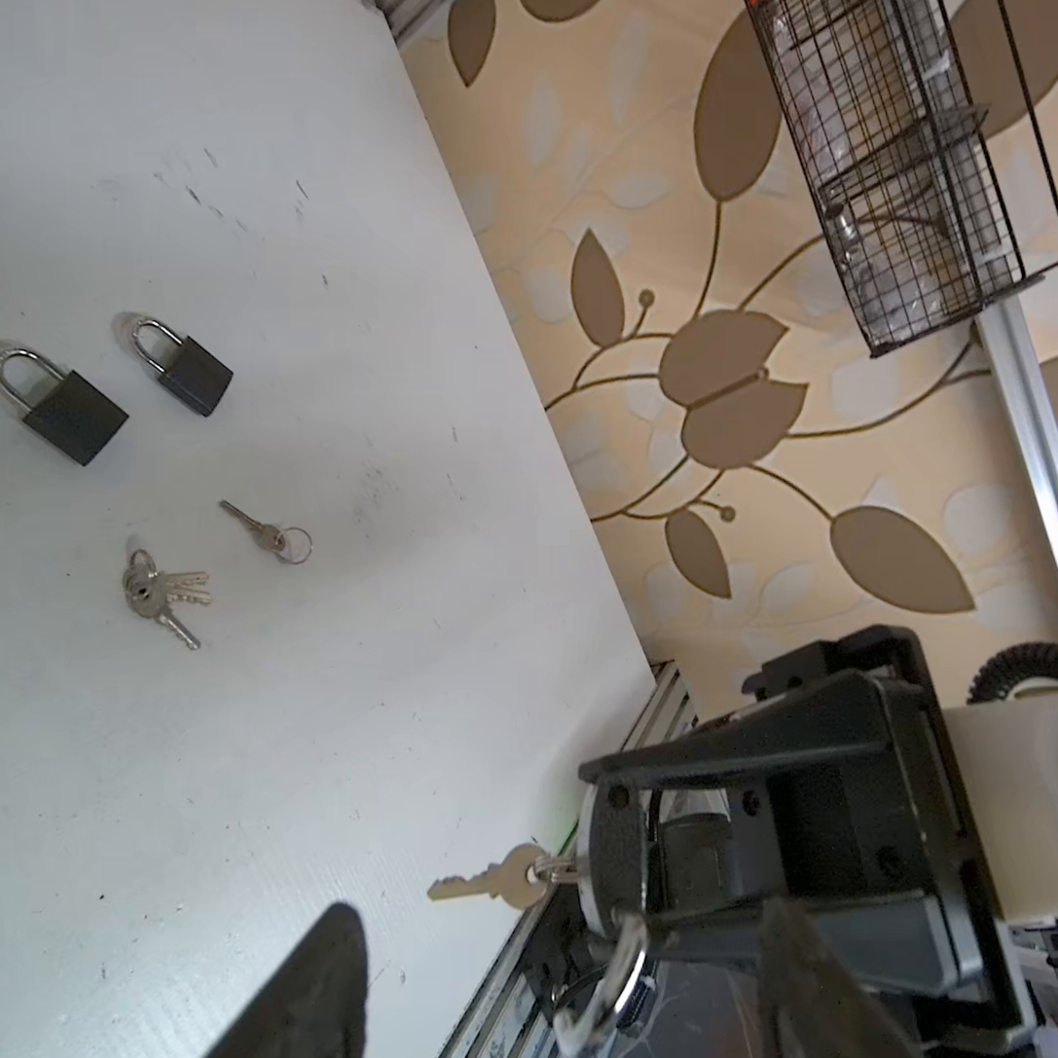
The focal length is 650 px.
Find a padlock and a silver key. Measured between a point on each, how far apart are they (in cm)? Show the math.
Padlock: at (73, 416), depth ≈ 29.4 cm
Silver key: at (151, 586), depth ≈ 31.0 cm
Gap in the image plane ≈ 7.7 cm
Depth gap = 31.0 - 29.4 = 1.6 cm
Straight-line distance = sqrt(gap in the image plane^2 + depth gap^2) = sqrt(7.7^2 + 1.6^2) = 7.9 cm
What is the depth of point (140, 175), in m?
0.37
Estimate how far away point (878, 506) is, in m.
0.65
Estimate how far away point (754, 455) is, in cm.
68.9
